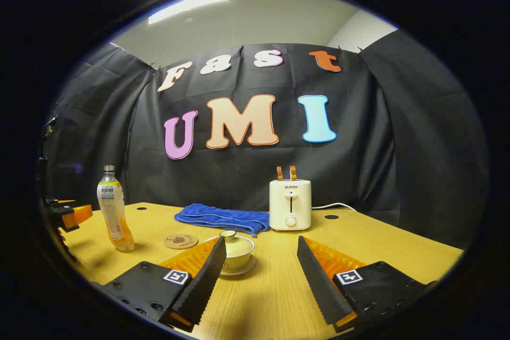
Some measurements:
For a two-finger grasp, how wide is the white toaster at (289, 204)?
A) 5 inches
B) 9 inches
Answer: A) 5 inches
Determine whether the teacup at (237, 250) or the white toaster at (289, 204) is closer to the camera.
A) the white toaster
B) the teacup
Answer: B) the teacup
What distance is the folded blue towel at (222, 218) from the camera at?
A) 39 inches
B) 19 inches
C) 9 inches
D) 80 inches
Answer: B) 19 inches
